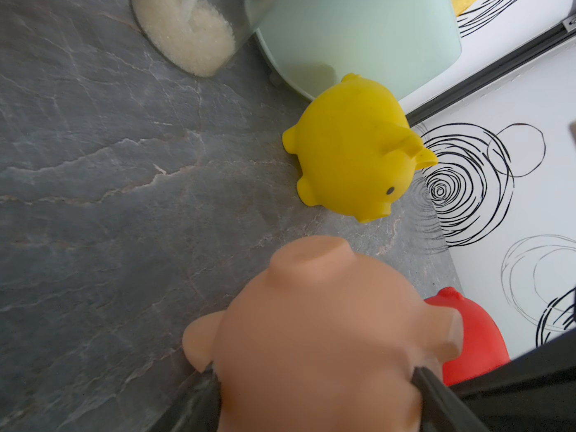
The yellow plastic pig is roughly eleven centimetres across.
